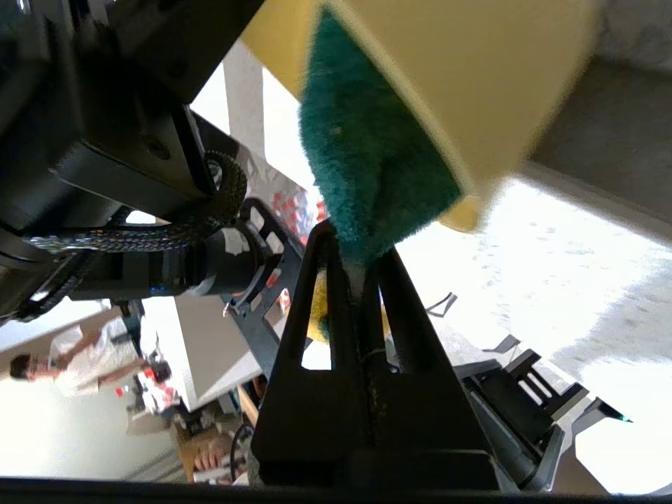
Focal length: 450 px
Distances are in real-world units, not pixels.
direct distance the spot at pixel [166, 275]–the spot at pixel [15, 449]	3.397m
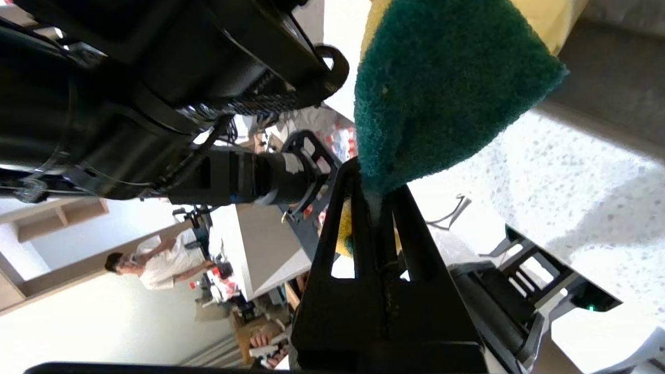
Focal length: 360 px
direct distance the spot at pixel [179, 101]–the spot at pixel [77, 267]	3.596m
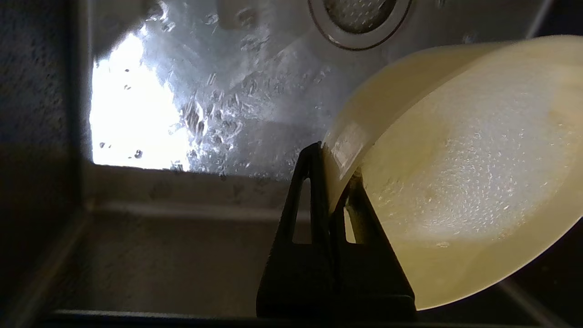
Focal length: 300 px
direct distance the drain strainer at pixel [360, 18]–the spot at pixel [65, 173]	0.322m
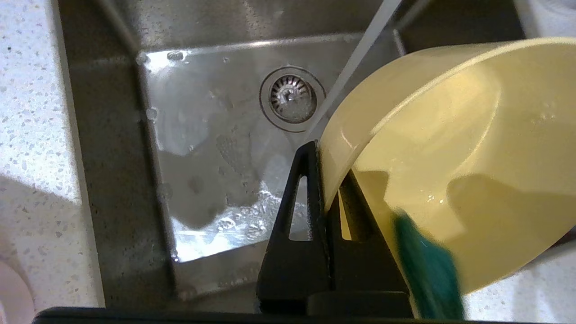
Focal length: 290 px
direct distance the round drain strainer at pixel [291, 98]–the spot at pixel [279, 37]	0.110m
